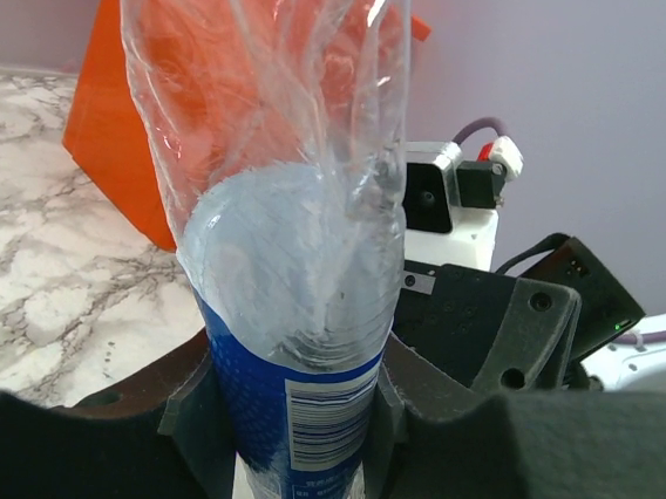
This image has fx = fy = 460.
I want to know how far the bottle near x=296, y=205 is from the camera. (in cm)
7.9 centimeters.
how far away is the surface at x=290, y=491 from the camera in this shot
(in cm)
It's about 11.0 centimeters away.
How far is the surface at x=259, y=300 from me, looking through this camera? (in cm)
It's roughly 8.1 centimeters from the lens.
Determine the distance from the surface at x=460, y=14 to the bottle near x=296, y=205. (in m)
approx 0.635 meters
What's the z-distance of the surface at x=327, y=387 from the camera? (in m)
0.086 meters or so.
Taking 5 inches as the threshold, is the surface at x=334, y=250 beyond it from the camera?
no
